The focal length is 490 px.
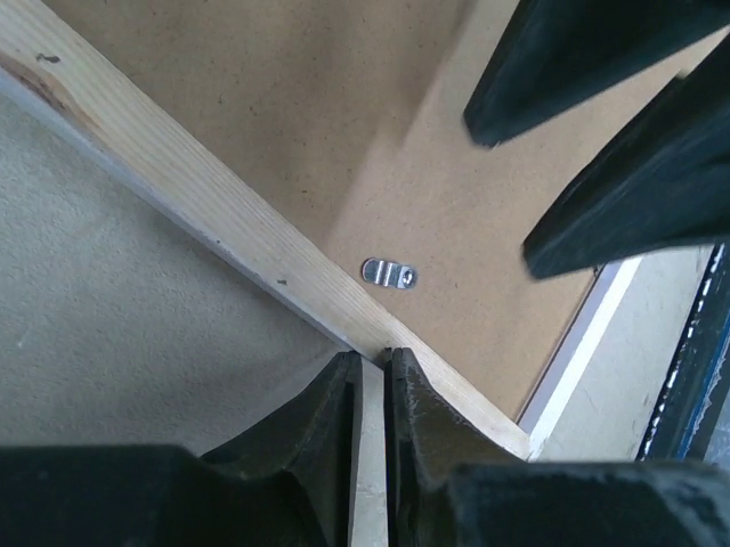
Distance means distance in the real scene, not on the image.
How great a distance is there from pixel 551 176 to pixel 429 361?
0.09 metres

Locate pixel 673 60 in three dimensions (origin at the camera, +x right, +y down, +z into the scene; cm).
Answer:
(15.1, -10.4, 22.9)

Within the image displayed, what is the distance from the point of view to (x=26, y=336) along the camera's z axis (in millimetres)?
113

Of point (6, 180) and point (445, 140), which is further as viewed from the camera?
point (445, 140)

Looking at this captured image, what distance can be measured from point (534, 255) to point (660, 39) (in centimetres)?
6.6

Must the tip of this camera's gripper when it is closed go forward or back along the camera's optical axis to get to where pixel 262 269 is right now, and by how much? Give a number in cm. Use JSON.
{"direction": "back", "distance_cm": 2.8}

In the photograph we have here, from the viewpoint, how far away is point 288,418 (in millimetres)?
91

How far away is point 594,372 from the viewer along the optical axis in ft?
0.87

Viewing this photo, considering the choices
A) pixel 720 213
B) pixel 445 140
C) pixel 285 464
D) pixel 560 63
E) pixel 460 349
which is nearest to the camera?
pixel 285 464

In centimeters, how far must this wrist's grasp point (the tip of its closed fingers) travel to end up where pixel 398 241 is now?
3.8

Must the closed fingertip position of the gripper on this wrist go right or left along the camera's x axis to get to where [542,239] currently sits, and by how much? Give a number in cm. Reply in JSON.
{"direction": "right", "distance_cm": 3.3}

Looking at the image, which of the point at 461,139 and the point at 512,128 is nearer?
the point at 512,128

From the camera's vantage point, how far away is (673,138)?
73 mm

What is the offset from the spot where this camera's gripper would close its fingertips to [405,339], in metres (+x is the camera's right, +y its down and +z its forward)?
(0.009, -0.006, 0.005)

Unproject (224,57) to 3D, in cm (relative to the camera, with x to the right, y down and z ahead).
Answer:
(-3.3, -5.0, 11.7)

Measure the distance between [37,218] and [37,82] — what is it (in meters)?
0.03

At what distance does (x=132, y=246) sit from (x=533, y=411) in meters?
0.17

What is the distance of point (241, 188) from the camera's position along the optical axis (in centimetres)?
11.5

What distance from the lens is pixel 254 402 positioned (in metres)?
0.15

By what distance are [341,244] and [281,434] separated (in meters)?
0.07

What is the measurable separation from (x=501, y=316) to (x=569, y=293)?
0.05m

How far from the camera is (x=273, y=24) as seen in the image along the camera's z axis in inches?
4.77

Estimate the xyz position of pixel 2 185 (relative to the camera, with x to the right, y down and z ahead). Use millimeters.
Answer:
(-75, -18, 106)

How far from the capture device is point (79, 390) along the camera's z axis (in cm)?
12.1

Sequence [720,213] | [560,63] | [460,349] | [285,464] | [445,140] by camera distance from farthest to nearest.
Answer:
1. [460,349]
2. [445,140]
3. [560,63]
4. [720,213]
5. [285,464]

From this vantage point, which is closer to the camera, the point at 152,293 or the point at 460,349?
the point at 152,293

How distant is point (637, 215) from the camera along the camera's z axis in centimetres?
9.0
